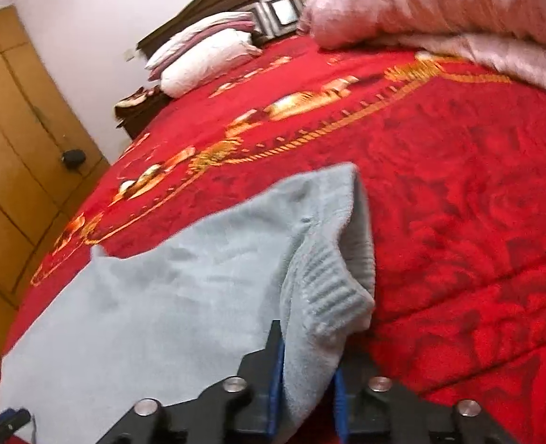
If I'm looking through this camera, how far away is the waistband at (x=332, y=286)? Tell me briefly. The waistband at (x=332, y=286) sits 9.1 cm from the camera.
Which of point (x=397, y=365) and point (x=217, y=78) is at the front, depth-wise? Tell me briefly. Of point (x=217, y=78) and point (x=397, y=365), the one nearer the lens is point (x=397, y=365).
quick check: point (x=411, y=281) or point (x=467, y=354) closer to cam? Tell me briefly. Comparing point (x=411, y=281) with point (x=467, y=354), the nearer to the camera is point (x=467, y=354).
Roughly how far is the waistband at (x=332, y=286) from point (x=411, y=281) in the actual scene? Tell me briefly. The 3D distance between the waistband at (x=332, y=286) and point (x=411, y=281) comes to 5.7 cm.
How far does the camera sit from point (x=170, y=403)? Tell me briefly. The z-distance from the camera to point (x=170, y=403) is 13.1 cm.
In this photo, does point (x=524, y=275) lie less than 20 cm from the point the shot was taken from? Yes
